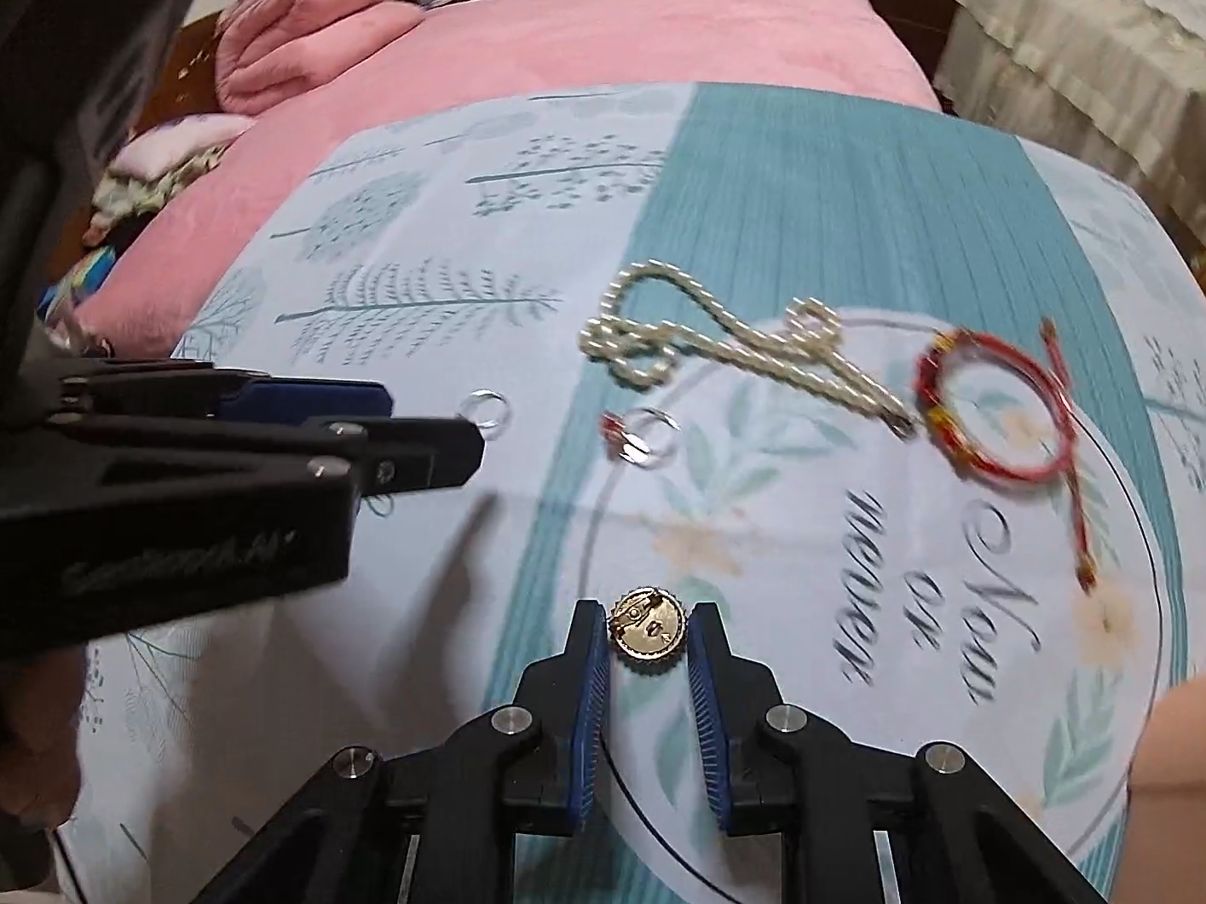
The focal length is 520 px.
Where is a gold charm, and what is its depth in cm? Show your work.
Location: (646, 621)
Opposite edges: (648, 587), (648, 666)
Size in the image = 666 - 587 = 79 px
True size ≈ 2.0 cm
Depth = focal length · true size / size in the image = 520 · 2.0 / 79 = 13.2 cm
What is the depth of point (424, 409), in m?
0.162
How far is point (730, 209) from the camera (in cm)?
19.3
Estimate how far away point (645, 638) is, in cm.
12.3
